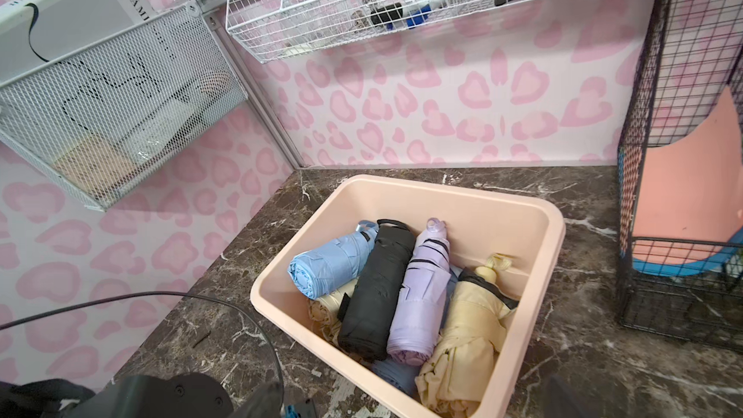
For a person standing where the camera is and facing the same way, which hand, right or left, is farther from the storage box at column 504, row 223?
Left.
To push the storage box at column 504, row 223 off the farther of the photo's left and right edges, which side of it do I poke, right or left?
Right.
